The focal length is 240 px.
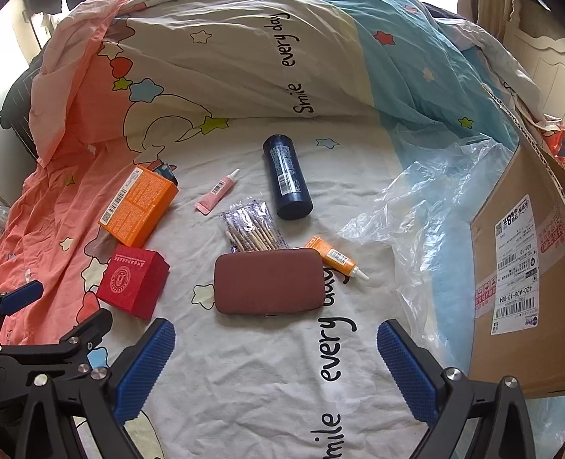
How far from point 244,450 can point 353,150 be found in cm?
40.5

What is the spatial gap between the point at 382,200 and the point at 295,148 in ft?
0.50

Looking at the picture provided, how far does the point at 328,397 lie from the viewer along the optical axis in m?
0.17

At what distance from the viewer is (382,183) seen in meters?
0.31

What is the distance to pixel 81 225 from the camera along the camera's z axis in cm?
28.6

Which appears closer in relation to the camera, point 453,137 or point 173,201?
point 173,201

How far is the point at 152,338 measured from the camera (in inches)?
3.42

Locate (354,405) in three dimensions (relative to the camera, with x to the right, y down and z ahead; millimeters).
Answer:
(67, 155, 168)

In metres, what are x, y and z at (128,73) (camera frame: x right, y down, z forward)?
(-0.271, -0.293, 0.303)

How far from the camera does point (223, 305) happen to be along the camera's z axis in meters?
0.21

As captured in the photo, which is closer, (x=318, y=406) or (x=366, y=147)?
(x=318, y=406)

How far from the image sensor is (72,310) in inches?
8.78

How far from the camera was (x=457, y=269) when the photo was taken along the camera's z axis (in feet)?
0.77

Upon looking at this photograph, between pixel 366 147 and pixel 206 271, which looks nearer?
pixel 206 271

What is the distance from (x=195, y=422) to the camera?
162 mm

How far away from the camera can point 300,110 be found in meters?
0.38

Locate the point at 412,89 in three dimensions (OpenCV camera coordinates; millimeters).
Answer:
(223, -246, 323)

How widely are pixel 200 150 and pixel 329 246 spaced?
0.26 m

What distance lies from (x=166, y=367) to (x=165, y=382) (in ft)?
0.06

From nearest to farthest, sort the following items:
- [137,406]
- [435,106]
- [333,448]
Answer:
[137,406] → [333,448] → [435,106]

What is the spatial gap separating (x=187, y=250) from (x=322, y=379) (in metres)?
0.20

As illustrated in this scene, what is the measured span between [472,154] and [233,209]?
35.4 cm

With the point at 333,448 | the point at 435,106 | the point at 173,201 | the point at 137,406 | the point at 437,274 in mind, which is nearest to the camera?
the point at 137,406
